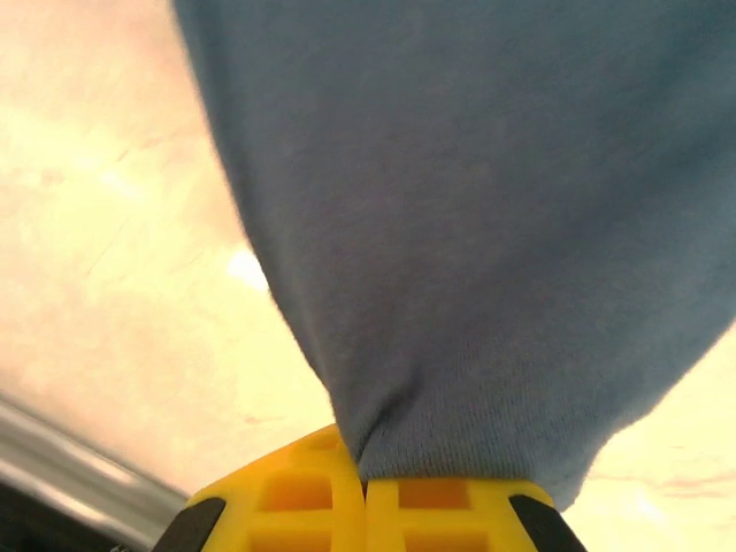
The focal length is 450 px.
depth from camera for the point at (427, 421)
Report lengths in inches. 3.0 in
Distance from camera to the point at (77, 328): does it exceed 4 in? yep
From where the camera stands, is the point at (153, 292) or the point at (612, 322) closer? the point at (612, 322)
Check the photo: how much farther is the point at (244, 207) than the point at (626, 177) in inches? 0.9 in
